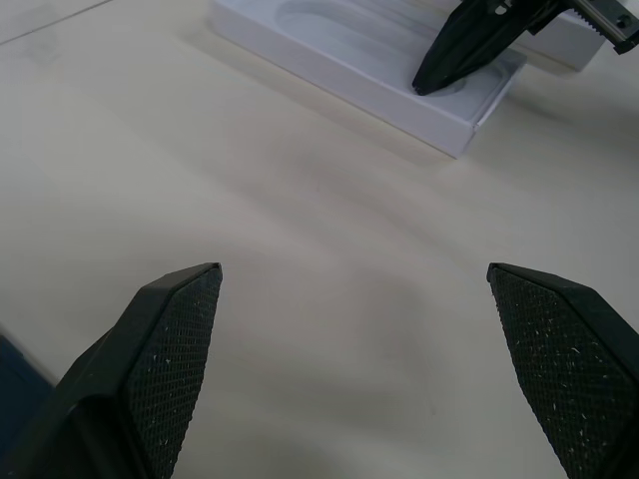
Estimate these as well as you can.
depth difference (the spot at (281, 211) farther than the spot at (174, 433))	10.0 cm.
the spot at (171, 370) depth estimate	7.0 cm.
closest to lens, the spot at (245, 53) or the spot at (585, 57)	The spot at (245, 53).
